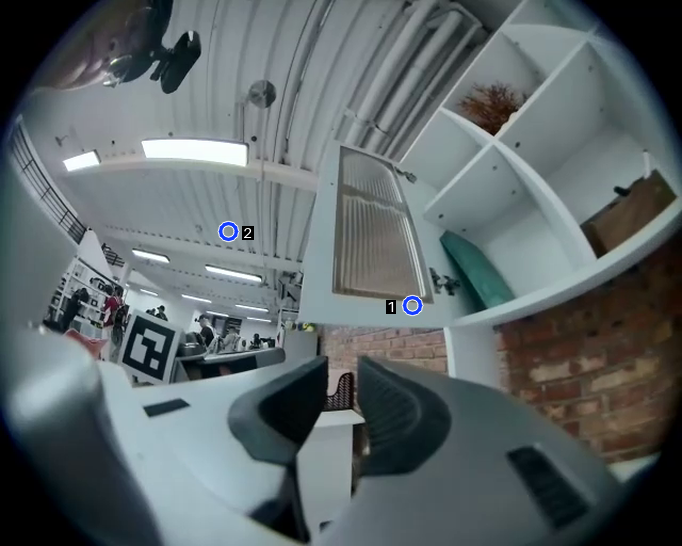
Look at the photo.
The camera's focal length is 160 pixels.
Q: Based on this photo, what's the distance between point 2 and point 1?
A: Approx. 311 centimeters
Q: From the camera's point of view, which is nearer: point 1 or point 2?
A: Point 1
